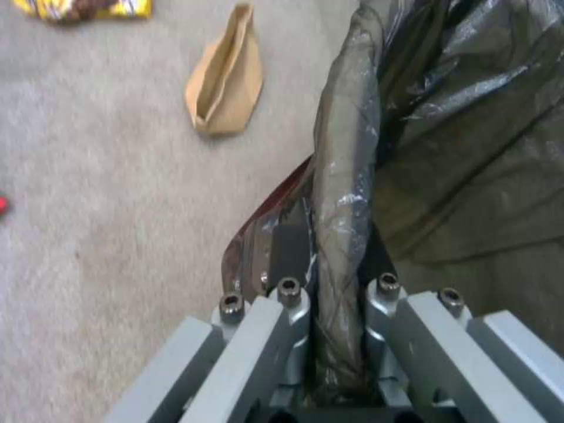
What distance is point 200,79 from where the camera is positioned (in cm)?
42.2

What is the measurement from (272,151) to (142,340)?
253mm

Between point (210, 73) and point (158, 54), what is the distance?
0.105m

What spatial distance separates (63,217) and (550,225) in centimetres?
44.2

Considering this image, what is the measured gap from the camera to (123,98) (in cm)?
38.8

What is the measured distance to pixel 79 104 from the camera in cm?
36.6

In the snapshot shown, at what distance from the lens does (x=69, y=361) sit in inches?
10.38

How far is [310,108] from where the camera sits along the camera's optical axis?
0.491 m

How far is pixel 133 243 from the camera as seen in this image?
32.0cm

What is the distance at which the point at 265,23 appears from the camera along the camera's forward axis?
0.544m

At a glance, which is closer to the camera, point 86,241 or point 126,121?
point 86,241

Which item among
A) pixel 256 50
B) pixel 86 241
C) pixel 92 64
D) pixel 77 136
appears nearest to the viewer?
pixel 86 241

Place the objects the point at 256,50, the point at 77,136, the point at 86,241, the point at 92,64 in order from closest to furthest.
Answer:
the point at 86,241
the point at 77,136
the point at 92,64
the point at 256,50

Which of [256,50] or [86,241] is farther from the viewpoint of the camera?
[256,50]

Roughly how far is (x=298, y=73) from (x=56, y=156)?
0.374 meters

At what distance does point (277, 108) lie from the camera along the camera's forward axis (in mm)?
468

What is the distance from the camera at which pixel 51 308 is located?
0.275 meters

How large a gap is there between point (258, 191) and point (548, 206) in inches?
11.54

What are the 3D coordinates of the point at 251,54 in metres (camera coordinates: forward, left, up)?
(0.457, 0.049, 0.190)

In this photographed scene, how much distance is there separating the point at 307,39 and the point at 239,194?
0.317 m

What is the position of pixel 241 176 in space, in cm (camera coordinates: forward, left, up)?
(39.6, 5.5, 3.8)

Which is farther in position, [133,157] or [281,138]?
[281,138]

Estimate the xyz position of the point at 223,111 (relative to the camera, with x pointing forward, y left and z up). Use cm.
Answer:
(40.1, 8.2, 10.7)
